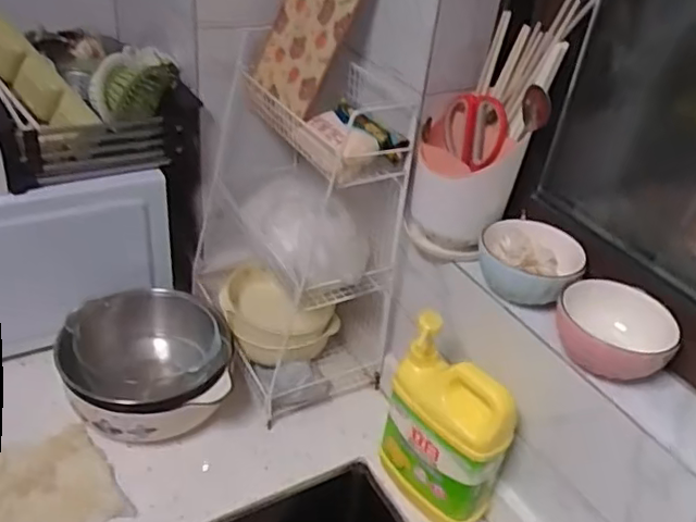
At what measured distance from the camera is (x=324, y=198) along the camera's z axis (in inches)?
34.87

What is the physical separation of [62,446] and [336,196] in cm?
47.0

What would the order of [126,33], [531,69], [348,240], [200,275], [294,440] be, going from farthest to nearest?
[126,33] → [200,275] → [294,440] → [348,240] → [531,69]

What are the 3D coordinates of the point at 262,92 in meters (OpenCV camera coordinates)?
(-0.114, -0.225, 0.895)

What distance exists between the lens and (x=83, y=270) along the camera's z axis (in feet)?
3.08

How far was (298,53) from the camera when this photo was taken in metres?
0.88

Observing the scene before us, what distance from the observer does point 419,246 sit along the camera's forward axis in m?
0.83

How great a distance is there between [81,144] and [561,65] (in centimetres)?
61.1

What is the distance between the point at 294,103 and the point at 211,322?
33.8cm

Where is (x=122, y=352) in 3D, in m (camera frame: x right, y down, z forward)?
(-0.331, 0.135, 0.979)

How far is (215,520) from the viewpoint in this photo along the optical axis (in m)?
0.81

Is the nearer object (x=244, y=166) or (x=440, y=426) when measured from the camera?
(x=440, y=426)

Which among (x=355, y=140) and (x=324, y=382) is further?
(x=324, y=382)

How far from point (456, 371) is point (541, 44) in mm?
366

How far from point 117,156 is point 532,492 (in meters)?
0.69

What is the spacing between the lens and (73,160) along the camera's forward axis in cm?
89.4

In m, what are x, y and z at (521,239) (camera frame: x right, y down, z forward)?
(0.199, -0.024, 0.768)

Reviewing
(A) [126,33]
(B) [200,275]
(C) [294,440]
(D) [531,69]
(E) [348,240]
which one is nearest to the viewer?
(D) [531,69]

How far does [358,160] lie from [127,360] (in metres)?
0.47

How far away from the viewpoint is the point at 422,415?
75.7 centimetres

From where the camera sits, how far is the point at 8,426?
1.00m

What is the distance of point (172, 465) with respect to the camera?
85.9cm

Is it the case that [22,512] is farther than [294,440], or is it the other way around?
[294,440]
